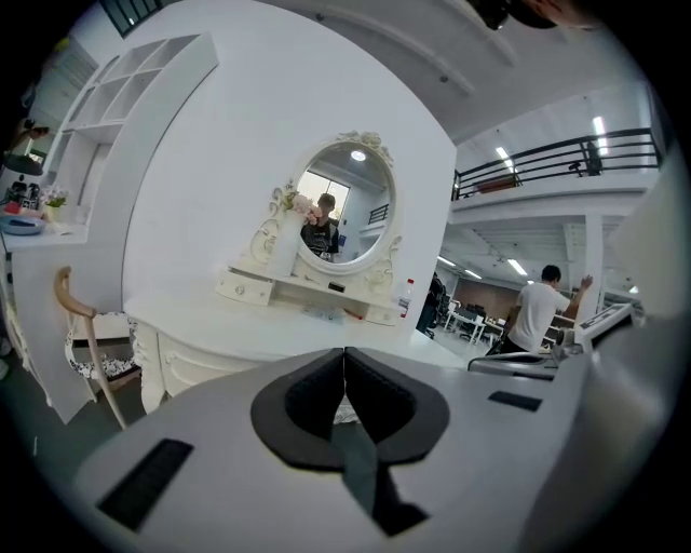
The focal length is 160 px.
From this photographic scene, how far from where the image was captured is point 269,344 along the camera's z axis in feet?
0.99

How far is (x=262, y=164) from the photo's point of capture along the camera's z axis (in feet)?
1.83

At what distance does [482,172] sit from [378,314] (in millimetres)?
4030

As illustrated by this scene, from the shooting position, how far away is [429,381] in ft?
0.19

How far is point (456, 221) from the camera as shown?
2745 millimetres

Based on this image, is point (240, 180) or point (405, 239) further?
point (405, 239)

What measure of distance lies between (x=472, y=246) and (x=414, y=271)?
13.401ft

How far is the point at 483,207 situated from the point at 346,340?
3276mm

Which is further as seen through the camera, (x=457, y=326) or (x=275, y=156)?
(x=457, y=326)

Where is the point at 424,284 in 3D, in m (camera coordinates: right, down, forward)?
(0.469, 0.064, 0.891)

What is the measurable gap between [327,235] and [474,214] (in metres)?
3.07

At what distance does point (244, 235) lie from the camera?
580 mm

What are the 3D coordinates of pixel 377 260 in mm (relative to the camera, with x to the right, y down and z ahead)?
(153, -59, 744)

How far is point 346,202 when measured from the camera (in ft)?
2.31

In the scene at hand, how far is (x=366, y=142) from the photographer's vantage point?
62.8 centimetres

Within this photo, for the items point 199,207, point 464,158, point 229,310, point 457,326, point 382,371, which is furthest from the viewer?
point 457,326

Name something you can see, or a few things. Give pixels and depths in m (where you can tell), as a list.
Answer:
- drawer (247, 286): 0.432 m
- person (538, 307)

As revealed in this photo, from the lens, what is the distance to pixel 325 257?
700 mm
